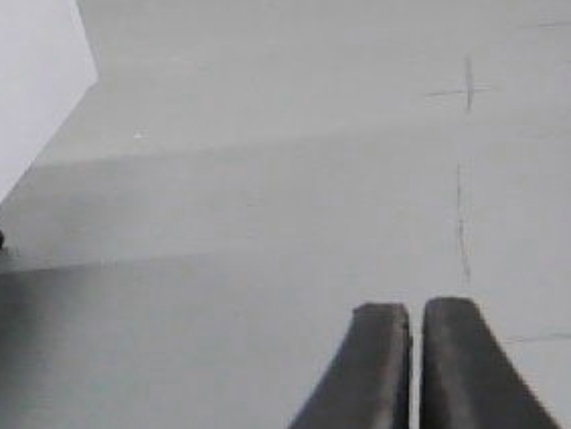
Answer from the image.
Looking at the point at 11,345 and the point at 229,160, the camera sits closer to the point at 11,345.
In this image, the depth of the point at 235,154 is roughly 2.36 m.
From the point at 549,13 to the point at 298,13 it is 0.82 m.
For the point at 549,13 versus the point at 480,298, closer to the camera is the point at 480,298.
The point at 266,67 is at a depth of 2.81 m.
